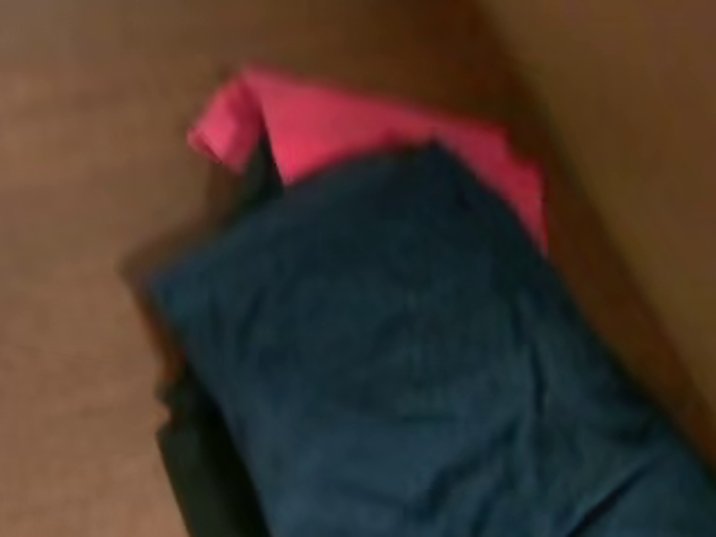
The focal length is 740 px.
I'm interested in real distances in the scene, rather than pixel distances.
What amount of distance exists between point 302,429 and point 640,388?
0.212 metres

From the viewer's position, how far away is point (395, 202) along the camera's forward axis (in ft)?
1.376

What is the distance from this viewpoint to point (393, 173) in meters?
0.428

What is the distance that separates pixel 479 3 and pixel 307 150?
0.781ft

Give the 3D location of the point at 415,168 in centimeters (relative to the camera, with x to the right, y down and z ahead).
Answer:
(3.1, -5.6, 43.3)

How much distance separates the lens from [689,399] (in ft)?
1.637

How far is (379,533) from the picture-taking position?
1.163ft

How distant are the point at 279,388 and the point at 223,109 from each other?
0.193 metres

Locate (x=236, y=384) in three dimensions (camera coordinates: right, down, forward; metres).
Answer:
(-0.060, 0.057, 0.357)

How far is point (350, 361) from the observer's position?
37.7 cm

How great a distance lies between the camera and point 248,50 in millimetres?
502

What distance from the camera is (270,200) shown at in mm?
428

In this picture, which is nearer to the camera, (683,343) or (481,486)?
(481,486)

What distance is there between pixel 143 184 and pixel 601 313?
0.305 meters

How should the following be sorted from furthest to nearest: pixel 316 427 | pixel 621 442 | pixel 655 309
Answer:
pixel 655 309, pixel 621 442, pixel 316 427

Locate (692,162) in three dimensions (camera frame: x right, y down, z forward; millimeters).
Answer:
(194, -62, 470)

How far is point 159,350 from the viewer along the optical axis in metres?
0.394

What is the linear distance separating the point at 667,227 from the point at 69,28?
402 mm

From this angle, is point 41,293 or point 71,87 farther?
point 71,87

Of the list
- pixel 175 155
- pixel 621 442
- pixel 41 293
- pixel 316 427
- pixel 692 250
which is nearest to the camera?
pixel 316 427

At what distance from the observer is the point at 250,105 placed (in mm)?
459

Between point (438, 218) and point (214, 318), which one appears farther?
point (438, 218)

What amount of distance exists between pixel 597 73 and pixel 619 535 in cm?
29.0
